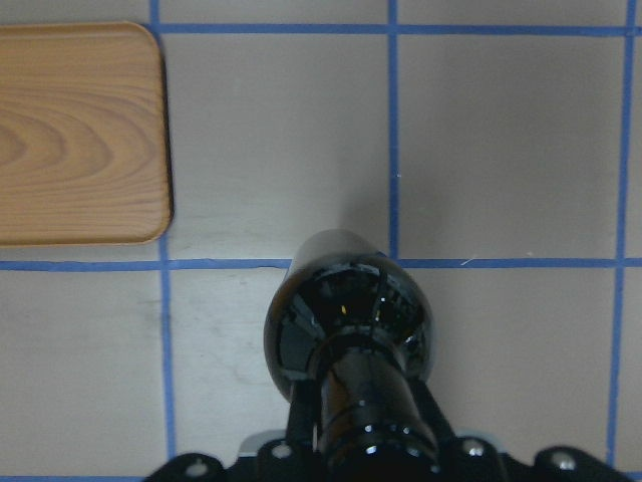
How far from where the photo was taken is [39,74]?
470mm

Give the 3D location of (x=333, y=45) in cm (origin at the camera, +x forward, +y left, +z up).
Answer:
(47.4, -0.8, 19.9)

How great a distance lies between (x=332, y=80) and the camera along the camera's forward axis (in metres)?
0.477

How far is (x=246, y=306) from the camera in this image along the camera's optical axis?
1.621 ft

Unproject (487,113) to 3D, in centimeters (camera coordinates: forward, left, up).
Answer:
(48.1, -16.7, 13.1)

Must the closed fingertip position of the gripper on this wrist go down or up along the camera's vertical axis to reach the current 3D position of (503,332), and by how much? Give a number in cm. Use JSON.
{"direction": "down", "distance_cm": 4.1}

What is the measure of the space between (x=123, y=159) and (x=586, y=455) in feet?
1.561

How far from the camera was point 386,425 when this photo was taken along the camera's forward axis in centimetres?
10.9

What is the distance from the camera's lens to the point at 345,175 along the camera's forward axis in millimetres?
484

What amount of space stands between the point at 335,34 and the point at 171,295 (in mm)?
320

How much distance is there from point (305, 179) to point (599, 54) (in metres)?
0.330

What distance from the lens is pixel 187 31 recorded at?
1.545 feet

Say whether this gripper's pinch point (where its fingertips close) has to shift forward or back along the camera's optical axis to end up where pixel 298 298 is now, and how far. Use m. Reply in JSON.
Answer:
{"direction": "forward", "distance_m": 0.022}

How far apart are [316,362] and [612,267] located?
0.454m

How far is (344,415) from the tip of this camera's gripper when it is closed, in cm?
4.6

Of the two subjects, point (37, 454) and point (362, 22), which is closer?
point (362, 22)

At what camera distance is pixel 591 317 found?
0.499 meters

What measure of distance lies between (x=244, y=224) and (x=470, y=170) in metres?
0.244

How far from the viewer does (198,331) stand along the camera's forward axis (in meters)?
0.496

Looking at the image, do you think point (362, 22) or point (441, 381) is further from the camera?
point (441, 381)

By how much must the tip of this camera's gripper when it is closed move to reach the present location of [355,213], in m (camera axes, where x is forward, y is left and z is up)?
(0.327, -0.020, 0.087)

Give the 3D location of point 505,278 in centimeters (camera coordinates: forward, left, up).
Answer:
(49.5, -19.2, -4.1)

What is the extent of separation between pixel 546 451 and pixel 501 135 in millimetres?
425

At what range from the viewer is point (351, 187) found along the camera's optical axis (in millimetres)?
486
